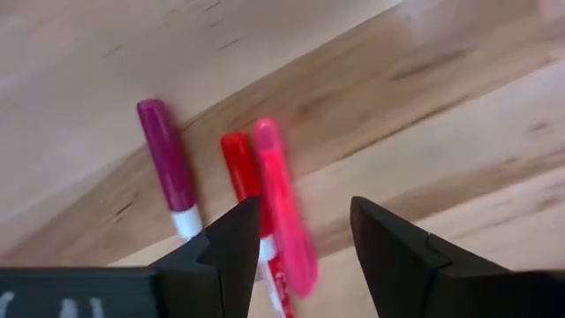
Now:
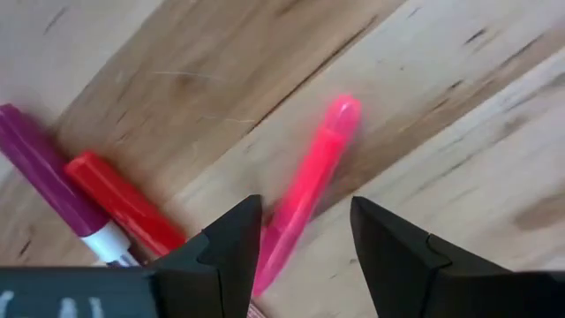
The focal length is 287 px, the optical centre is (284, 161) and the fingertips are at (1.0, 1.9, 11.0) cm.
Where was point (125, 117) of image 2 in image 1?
[249, 125]
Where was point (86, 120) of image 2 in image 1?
[215, 122]
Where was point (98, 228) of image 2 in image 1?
[185, 208]
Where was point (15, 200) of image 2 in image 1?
[135, 169]
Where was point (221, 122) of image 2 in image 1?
[323, 145]
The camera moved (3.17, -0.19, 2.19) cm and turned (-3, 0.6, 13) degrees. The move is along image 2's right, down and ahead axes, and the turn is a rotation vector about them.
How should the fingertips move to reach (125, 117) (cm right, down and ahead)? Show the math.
Match in image 1: (249, 125)
Lens distortion: small
With the camera's turn undone = (249, 125) rotated by (3, -0.6, -13) degrees = (237, 119)
Disparity in x = 237 − 125 = 112 px
Pixels from centre = 237 − 284 = -47 px
Depth = (focal length × move right − pixels from centre × move ahead) ÷ disparity = (287 × 3.17 − (-47) × 2.19) ÷ 112 = (909.79 − (-102.93)) ÷ 112 = 1012.72 ÷ 112 = 9.0 cm
Right of the camera = (x − centre x) × depth ÷ focal length = (125 − 284) × 9.0 ÷ 287 = -5.0 cm
Down from the camera = (y − centre y) × depth ÷ focal length = (117 − 161) × 9.0 ÷ 287 = -1.4 cm
From the fingertips = (right, down, depth) − fingertips = (-5.0, -1.4, 9.0) − (1.0, 1.9, 11.0) = (-6.0, -3.3, -2.0) cm
Would the fingertips close on that exact spot? no
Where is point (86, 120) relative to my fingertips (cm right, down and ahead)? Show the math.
Match in image 1: (215, 122)
Lens distortion: small
With the camera's turn undone = (215, 122) rotated by (3, -0.6, -13) degrees = (203, 124)
Disparity in x = 203 − 86 = 117 px
Pixels from centre = 203 − 284 = -81 px
Depth = (focal length × move right − pixels from centre × move ahead) ÷ disparity = (287 × 3.17 − (-81) × 2.19) ÷ 117 = (909.79 − (-177.39)) ÷ 117 = 1087.18 ÷ 117 = 9.3 cm
Right of the camera = (x − centre x) × depth ÷ focal length = (86 − 284) × 9.3 ÷ 287 = -6.4 cm
Down from the camera = (y − centre y) × depth ÷ focal length = (120 − 161) × 9.3 ÷ 287 = -1.3 cm
From the fingertips = (right, down, depth) − fingertips = (-6.4, -1.3, 9.3) − (1.0, 1.9, 11.0) = (-7.4, -3.2, -1.7) cm
Would the fingertips close on that exact spot? no
